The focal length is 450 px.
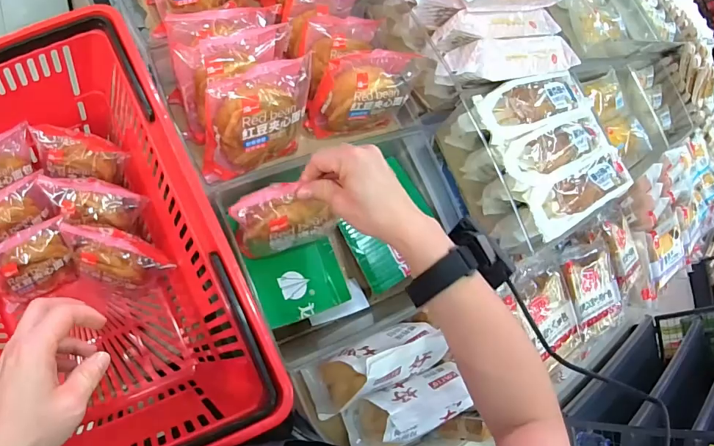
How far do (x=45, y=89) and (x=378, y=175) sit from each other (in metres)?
0.40

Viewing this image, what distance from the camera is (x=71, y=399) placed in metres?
0.22

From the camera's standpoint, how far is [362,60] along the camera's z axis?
1.571ft

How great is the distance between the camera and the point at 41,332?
0.745 ft

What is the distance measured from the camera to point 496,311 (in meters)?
0.35

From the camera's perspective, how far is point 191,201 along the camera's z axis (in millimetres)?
386

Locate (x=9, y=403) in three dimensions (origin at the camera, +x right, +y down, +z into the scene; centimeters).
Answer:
(-19.7, 10.7, 19.1)

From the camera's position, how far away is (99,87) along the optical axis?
48.9 cm

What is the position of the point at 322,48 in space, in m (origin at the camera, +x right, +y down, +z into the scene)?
(-0.032, -0.211, 0.523)

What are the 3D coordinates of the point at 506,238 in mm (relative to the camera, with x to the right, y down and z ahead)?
(192, 16, 554)

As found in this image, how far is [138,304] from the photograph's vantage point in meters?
0.55

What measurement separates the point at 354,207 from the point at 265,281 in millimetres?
188

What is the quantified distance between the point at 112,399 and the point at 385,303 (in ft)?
1.27

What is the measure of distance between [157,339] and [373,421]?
0.31 m

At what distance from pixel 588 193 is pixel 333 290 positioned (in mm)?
367

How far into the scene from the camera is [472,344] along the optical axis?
0.35 m

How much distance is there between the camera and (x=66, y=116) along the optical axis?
0.49 metres
